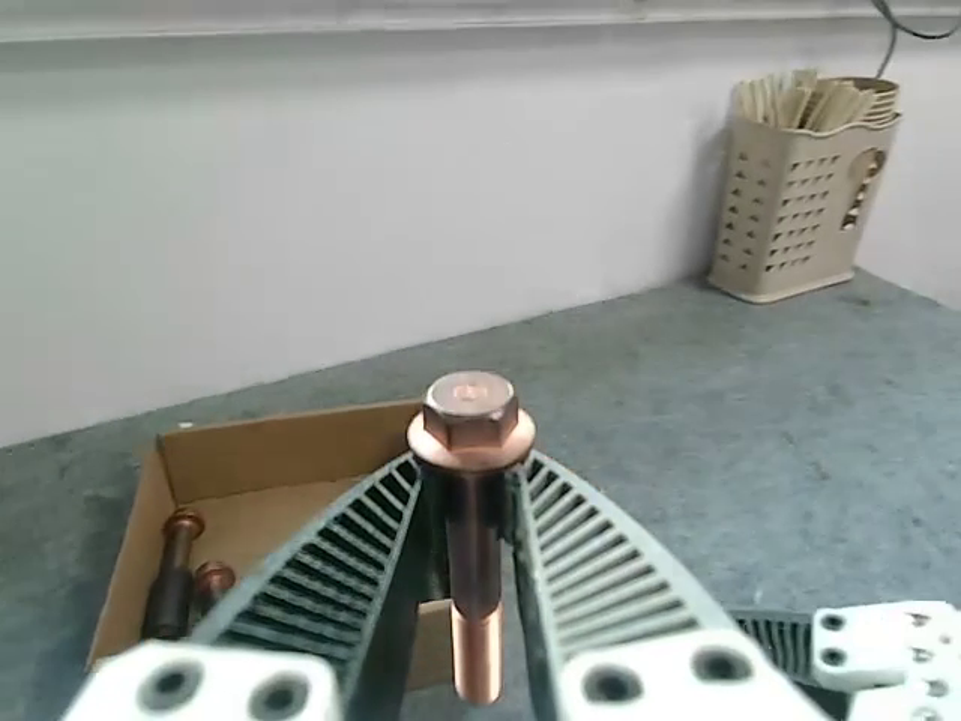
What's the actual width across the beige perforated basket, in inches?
5.6
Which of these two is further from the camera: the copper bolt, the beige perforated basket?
beige perforated basket
